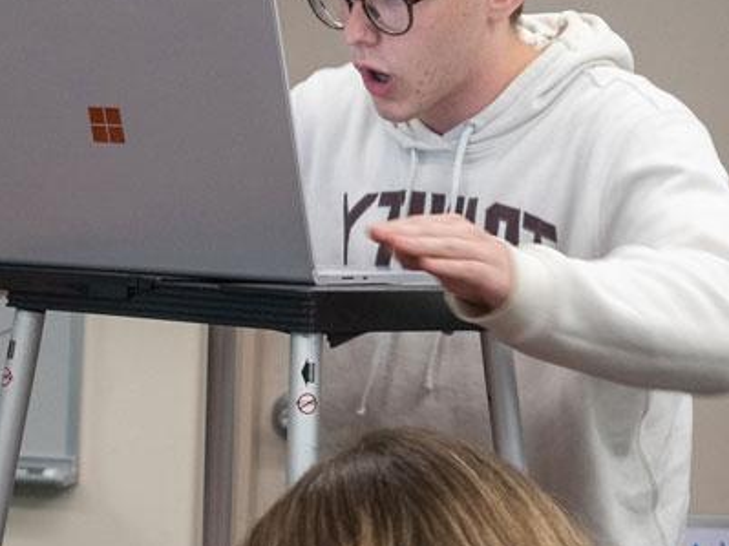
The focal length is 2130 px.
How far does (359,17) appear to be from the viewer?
5.91 feet

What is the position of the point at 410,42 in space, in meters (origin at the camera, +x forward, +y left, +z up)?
(1.81, -0.04, 0.20)

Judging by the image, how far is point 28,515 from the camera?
10.9 feet

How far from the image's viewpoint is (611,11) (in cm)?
341

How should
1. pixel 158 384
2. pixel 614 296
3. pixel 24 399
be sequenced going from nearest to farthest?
1. pixel 614 296
2. pixel 24 399
3. pixel 158 384

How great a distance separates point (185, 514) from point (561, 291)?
1.91 metres

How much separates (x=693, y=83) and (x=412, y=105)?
161 centimetres

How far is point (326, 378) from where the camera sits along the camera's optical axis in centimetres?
197

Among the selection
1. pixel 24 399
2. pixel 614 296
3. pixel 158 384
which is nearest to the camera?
pixel 614 296

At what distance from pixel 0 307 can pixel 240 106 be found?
175cm

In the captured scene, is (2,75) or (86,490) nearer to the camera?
(2,75)

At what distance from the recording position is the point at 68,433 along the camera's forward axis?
3.27m

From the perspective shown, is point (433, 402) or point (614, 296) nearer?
point (614, 296)

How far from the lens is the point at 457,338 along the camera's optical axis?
1902mm

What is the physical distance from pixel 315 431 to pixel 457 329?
140 millimetres

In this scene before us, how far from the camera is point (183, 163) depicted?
1572 mm

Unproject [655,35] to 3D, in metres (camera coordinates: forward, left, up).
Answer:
(3.40, -0.46, 0.38)

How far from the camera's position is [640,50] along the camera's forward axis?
134 inches

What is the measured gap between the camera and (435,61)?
1.83 meters

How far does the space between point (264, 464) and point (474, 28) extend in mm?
1771

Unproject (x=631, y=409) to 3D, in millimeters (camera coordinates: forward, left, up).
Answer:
(1803, -225, -116)

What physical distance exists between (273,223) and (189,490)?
1794 millimetres
